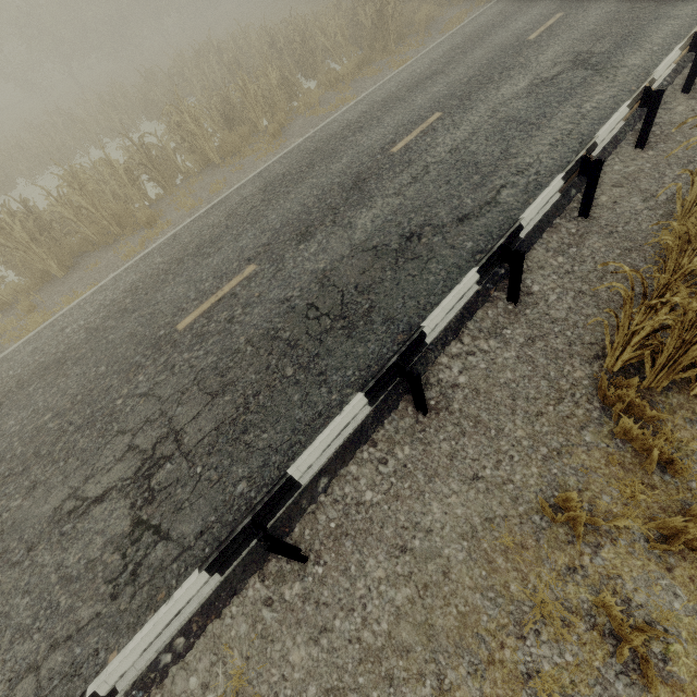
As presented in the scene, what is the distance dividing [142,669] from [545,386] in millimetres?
4899

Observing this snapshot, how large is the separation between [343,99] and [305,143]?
9.35ft

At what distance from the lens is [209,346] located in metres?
5.48

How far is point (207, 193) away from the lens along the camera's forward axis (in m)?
9.91

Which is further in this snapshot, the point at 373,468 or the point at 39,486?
the point at 39,486

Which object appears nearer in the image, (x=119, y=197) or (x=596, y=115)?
(x=596, y=115)

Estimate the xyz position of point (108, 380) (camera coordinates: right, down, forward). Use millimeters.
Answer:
(-3892, 521, 5648)

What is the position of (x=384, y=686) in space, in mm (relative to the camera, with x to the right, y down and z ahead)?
(295, 2737, 2820)

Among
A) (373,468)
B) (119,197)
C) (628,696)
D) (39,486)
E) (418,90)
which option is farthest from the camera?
(119,197)

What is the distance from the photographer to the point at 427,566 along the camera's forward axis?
3.22 meters

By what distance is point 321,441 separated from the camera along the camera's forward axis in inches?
130

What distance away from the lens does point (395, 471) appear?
12.5 feet

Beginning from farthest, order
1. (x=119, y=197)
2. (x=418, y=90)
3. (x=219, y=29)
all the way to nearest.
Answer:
(x=219, y=29)
(x=119, y=197)
(x=418, y=90)

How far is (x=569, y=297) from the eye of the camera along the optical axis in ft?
14.9

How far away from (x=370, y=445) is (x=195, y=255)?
18.9 feet

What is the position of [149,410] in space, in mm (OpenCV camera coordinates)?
(-2860, 886, 5016)

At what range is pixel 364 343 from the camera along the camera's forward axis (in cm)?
476

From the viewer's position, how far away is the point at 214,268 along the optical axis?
6.84 m

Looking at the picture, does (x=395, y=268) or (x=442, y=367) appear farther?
(x=395, y=268)

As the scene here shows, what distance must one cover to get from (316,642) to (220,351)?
381 cm

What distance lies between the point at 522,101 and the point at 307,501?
892cm

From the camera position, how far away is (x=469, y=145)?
7.00 m
